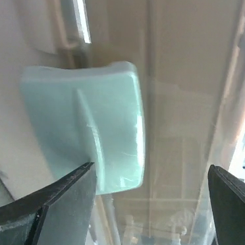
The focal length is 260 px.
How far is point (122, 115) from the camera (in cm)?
13.2
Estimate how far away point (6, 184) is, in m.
0.25
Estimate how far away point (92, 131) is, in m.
0.14
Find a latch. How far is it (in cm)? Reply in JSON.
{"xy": [93, 127], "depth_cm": 13.4}
